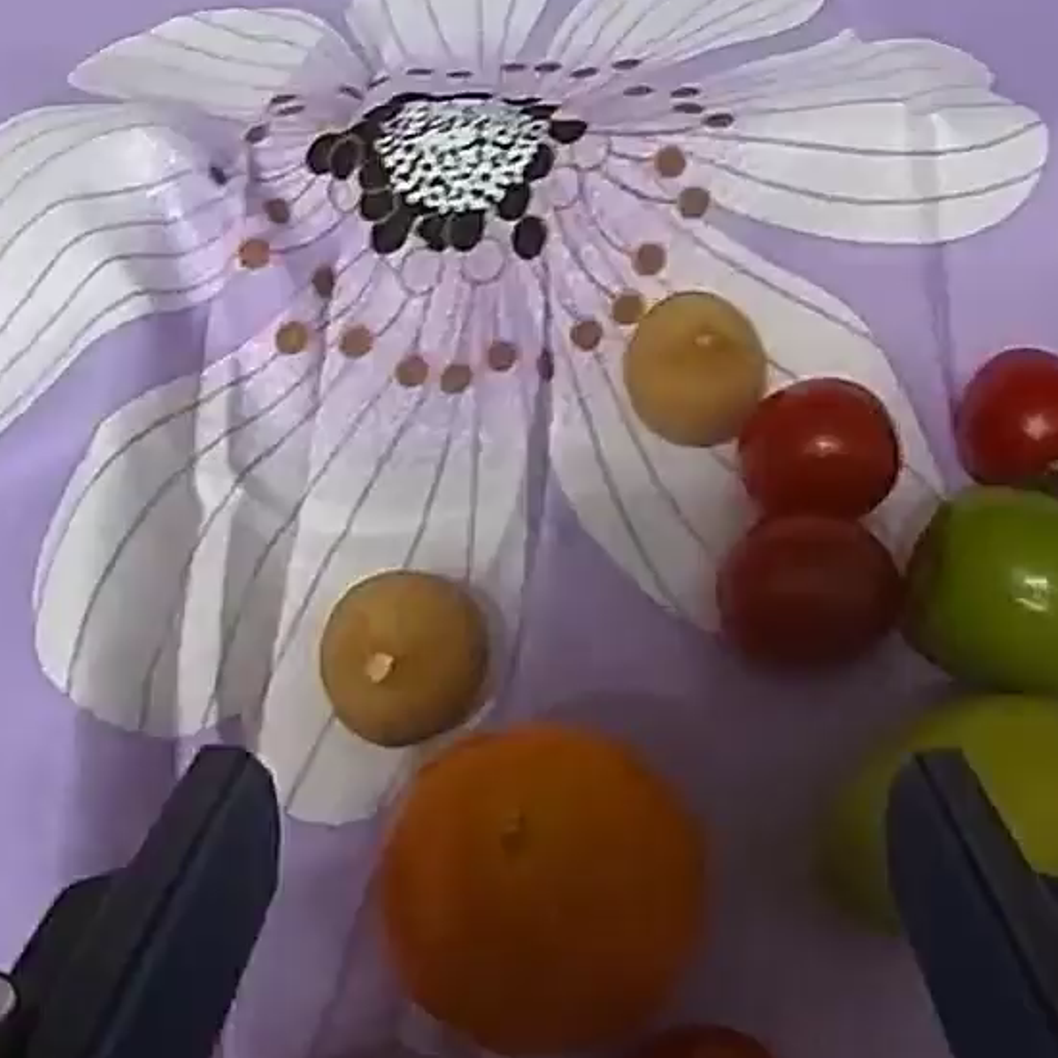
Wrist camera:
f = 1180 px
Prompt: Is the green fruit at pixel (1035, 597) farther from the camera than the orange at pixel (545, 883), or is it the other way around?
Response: The green fruit.

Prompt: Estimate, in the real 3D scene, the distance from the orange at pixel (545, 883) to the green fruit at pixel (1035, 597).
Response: 94 mm.

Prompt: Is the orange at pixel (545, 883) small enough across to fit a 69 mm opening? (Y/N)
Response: Y.

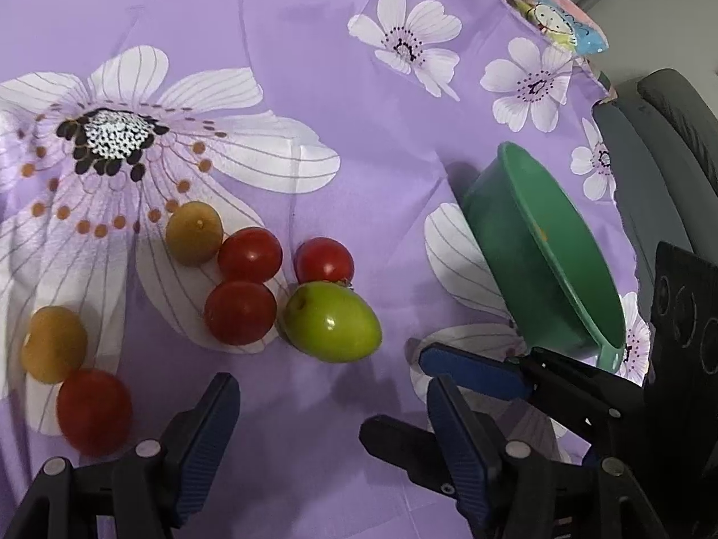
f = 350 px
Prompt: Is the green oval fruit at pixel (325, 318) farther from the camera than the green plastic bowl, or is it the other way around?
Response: The green plastic bowl.

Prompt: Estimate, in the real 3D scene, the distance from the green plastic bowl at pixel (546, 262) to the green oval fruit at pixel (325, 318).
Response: 142 mm.

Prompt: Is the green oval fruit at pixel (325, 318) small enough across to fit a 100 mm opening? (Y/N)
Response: Y.

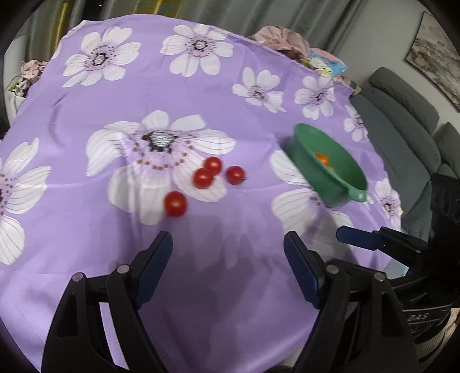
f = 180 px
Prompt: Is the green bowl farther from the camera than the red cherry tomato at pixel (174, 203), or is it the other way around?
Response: The green bowl.

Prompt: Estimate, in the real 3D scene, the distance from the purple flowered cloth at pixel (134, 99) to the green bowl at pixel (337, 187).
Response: 448 mm.

